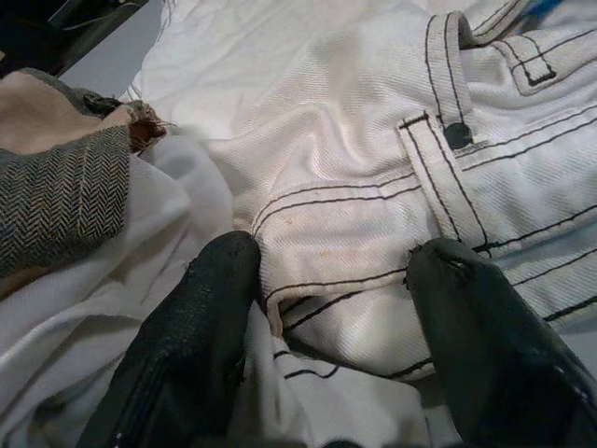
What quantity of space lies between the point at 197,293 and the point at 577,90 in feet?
0.38

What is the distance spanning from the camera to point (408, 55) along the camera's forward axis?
0.12m

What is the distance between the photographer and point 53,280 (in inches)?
2.84

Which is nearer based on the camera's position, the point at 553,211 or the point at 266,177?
the point at 553,211

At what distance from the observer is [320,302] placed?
98 millimetres

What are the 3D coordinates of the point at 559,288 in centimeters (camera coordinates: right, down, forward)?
(6.2, 1.5, 9.1)

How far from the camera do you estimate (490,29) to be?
0.13 m

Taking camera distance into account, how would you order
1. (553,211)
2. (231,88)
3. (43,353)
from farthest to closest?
(231,88) > (553,211) > (43,353)

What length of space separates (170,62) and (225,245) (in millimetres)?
252

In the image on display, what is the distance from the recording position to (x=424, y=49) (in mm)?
116

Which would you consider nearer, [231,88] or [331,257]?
[331,257]

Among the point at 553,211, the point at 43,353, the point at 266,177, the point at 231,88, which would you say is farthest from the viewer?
the point at 231,88

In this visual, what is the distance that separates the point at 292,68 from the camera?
15.1 centimetres

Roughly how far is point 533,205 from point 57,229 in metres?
0.11

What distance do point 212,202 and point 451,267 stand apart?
0.07 m

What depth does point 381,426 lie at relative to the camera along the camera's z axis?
7.8cm

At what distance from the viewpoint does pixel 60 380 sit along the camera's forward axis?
0.07 m

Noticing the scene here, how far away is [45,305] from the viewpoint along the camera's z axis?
0.07 metres

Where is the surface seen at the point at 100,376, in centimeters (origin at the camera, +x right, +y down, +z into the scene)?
(-4.1, 3.2, 7.9)

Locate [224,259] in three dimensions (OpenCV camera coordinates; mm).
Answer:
(-16, 7, 81)

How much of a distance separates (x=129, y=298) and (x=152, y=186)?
0.03 metres

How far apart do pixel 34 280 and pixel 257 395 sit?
48 millimetres

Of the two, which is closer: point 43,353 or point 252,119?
point 43,353
